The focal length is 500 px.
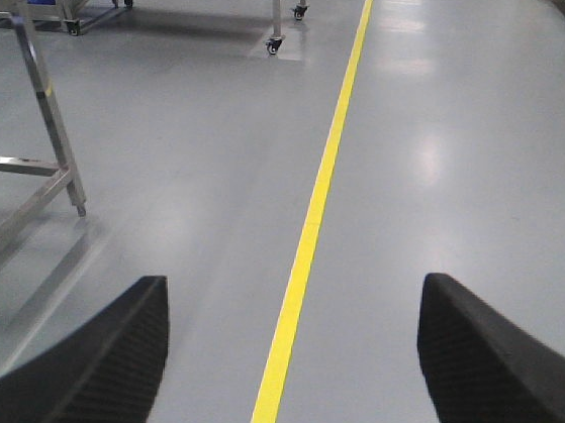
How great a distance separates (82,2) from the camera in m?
3.476

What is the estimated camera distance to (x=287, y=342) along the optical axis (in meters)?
1.350

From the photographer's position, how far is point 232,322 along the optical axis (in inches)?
55.45

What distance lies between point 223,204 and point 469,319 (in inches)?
69.49

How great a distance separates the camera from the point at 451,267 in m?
1.569

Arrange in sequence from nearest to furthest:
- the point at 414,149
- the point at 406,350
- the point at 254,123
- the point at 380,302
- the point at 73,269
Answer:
the point at 406,350 → the point at 380,302 → the point at 73,269 → the point at 414,149 → the point at 254,123

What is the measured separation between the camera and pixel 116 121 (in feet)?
7.800

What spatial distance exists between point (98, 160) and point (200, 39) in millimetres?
1533

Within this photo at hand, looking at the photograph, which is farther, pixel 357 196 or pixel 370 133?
pixel 370 133

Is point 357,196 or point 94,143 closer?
point 357,196

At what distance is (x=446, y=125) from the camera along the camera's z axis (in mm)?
2307

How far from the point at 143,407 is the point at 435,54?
129.20 inches

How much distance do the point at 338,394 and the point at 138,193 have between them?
1.084 m

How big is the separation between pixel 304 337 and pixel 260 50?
224.2 cm

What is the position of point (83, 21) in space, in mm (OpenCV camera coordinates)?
(-1429, -1369, 3584)

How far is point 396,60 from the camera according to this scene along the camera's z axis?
9.813 ft

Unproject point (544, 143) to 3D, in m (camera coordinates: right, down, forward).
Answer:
(1.146, -0.297, 2.166)

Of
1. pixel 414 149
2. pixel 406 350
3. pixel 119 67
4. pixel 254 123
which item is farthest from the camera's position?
pixel 119 67

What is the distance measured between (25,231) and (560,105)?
2.457 meters

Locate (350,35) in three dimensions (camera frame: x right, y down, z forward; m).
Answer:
(0.462, -1.203, 3.354)

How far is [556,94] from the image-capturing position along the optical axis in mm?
2571

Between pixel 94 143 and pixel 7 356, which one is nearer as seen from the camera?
pixel 7 356

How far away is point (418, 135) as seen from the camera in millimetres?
2240
